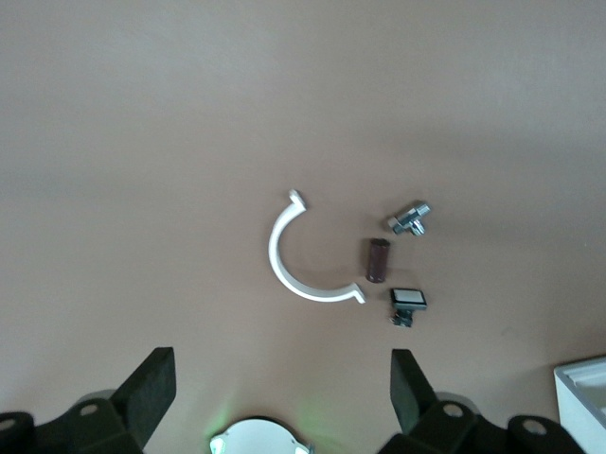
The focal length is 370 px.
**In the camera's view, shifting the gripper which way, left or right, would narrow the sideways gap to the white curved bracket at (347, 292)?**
Right

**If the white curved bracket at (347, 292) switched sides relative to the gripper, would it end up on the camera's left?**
Yes

